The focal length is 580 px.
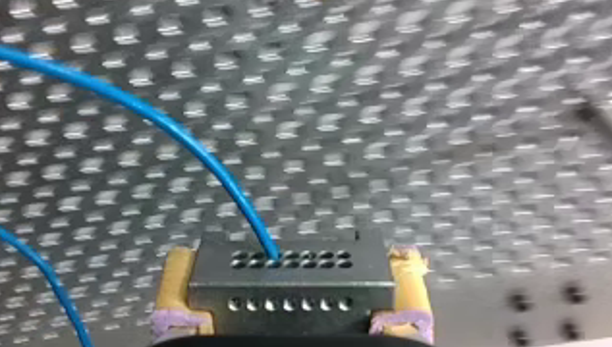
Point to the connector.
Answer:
[290,263]

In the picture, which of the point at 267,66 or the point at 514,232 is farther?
the point at 514,232

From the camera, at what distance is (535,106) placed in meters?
0.265

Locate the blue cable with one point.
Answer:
[255,226]

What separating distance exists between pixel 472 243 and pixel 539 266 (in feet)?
0.134

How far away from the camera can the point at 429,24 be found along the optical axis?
0.803 feet

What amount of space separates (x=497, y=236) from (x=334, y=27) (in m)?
0.140

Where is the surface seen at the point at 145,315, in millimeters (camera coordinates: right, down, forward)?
(-95, 84, 341)

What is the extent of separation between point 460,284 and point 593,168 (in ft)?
0.297

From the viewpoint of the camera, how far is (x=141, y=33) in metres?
0.247

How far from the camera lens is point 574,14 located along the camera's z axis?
24.3 centimetres

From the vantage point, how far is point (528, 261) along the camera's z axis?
1.024 ft

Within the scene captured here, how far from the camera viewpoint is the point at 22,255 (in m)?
0.317

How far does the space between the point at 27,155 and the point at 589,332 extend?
32.2 cm

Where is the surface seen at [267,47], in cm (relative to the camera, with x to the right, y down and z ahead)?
(-1.7, -5.4, 25.1)

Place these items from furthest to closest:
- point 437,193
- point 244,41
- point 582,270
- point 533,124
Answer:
point 582,270 > point 437,193 > point 533,124 > point 244,41

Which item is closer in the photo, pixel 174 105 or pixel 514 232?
pixel 174 105

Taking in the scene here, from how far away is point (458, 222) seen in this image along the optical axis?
0.299m

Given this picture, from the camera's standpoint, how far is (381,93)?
261mm
